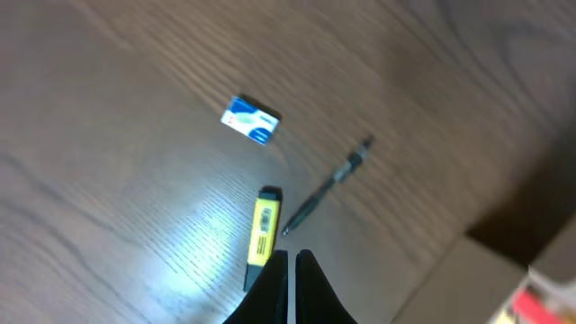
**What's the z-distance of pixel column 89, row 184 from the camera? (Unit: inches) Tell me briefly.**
Approximately 13.5 inches.

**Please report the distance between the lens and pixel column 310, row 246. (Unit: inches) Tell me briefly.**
Maybe 13.1 inches.

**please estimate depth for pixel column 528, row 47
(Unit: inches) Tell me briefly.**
11.9 inches or so.

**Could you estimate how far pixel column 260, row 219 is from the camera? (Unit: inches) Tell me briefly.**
It's 12.6 inches away.

